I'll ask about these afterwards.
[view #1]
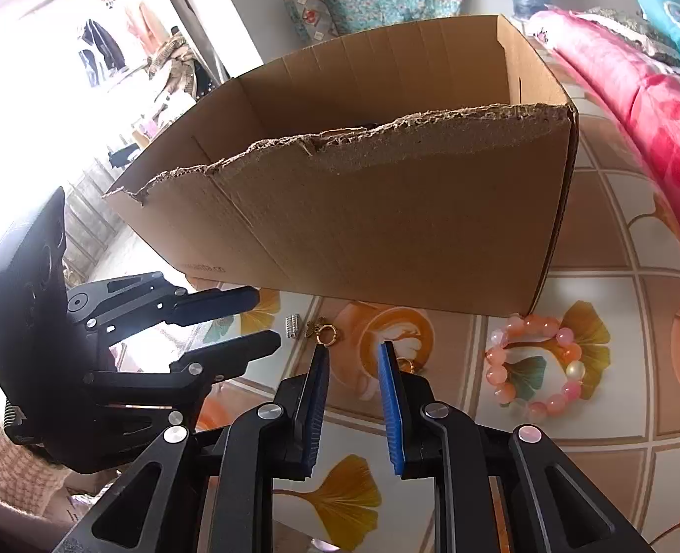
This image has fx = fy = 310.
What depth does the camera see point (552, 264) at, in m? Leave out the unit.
0.142

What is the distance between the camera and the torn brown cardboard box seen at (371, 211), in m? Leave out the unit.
0.109

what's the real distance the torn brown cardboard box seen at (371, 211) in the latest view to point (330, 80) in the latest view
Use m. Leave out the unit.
0.242

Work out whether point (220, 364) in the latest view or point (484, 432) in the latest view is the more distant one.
point (220, 364) in the latest view

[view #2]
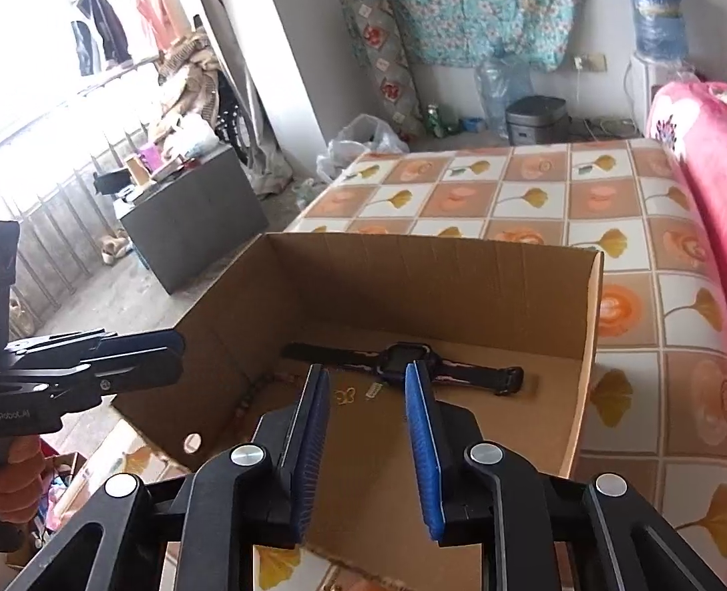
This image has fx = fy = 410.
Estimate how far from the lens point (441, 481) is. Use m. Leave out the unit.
0.074

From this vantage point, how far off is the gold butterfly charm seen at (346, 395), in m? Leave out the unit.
0.354

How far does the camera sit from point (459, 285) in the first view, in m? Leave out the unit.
0.130

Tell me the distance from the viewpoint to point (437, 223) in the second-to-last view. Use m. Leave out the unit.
0.102

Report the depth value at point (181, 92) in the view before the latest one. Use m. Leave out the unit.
1.377

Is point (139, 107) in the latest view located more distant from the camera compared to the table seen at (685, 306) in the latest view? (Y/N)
Y

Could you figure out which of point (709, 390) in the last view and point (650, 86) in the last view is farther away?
point (650, 86) in the last view

